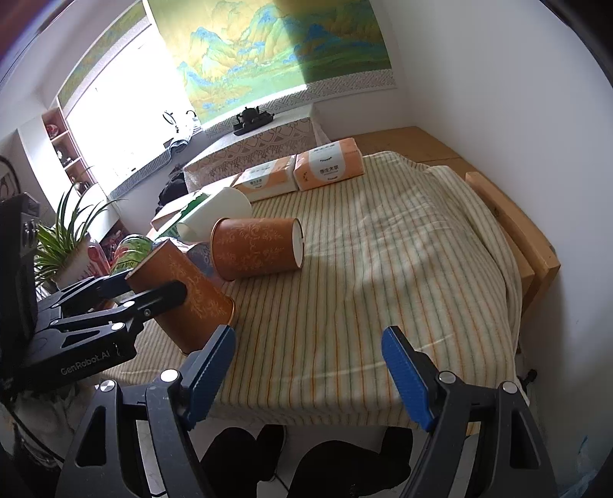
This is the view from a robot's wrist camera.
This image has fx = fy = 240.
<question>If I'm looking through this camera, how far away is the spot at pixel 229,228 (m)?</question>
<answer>0.232m or so.</answer>
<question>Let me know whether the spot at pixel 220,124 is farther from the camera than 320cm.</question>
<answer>nope</answer>
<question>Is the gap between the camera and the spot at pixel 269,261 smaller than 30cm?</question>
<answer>yep</answer>
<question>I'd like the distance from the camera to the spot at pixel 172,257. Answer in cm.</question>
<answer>Roughly 16.2cm.</answer>
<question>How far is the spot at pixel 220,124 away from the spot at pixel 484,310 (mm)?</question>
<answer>Straight line: 1924mm.</answer>
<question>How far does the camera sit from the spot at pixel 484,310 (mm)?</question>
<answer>That's 148mm.</answer>
